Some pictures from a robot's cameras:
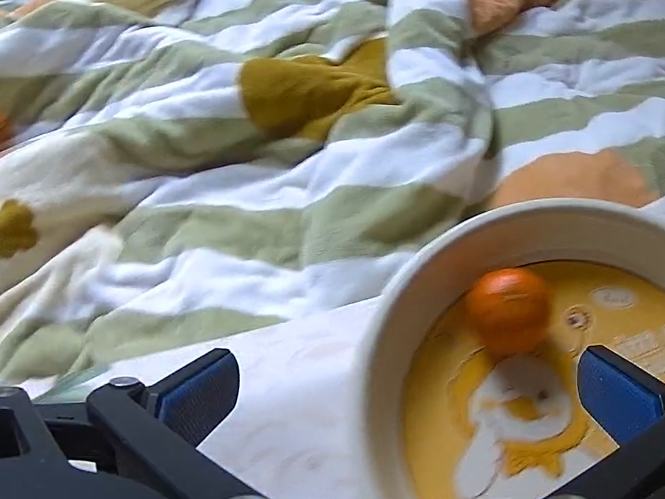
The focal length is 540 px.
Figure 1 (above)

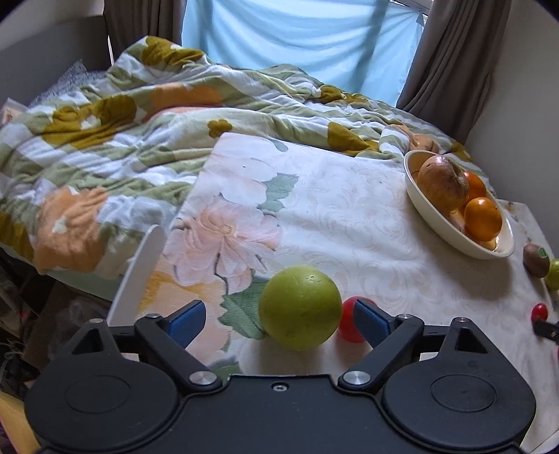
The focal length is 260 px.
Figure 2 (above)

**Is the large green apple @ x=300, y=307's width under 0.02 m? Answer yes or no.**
no

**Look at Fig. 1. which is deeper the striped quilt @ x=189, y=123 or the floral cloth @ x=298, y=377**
the striped quilt

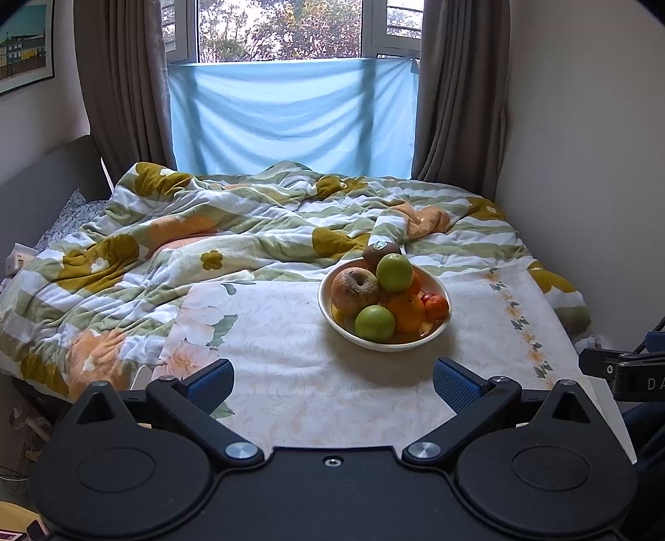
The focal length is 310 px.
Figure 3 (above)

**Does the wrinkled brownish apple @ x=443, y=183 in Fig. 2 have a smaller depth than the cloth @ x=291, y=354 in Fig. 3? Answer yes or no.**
yes

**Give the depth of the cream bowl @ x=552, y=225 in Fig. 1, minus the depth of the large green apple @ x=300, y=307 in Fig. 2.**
0.111 m

